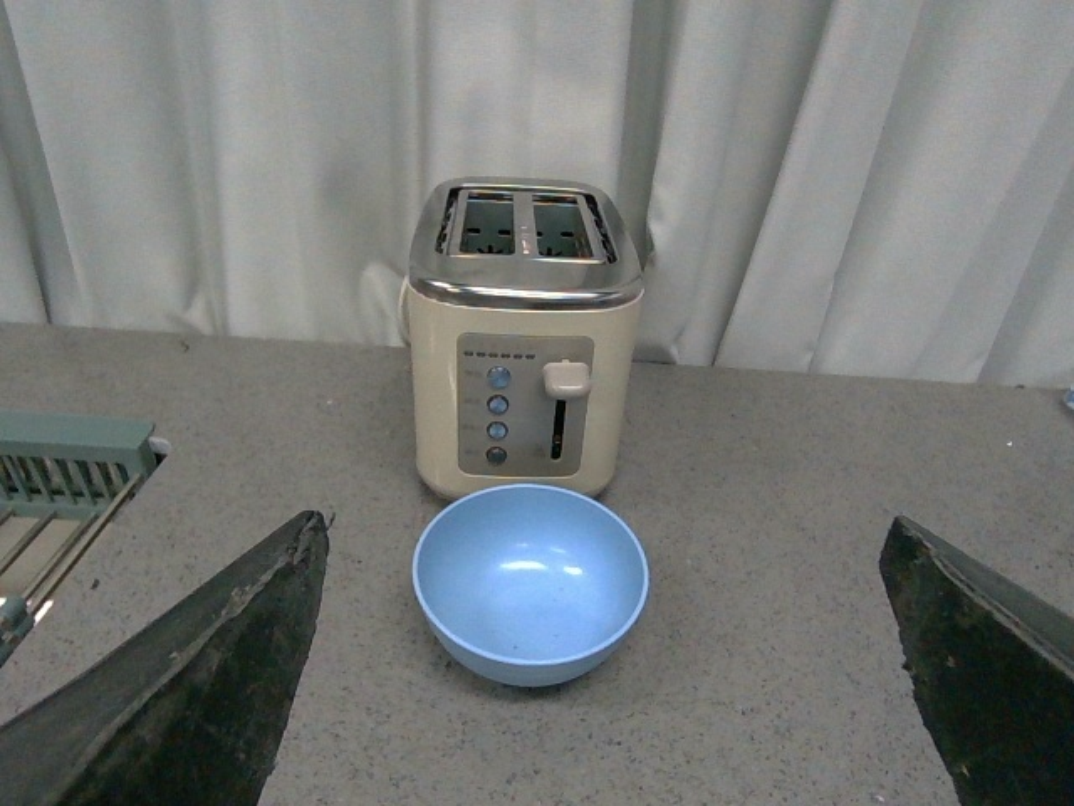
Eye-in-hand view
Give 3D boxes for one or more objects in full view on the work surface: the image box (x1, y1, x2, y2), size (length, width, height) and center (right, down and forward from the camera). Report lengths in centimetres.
1. blue bowl: [413, 484, 649, 687], [13.4, 13.2, 5.9], [-0.5, 11.7, 39.8] cm

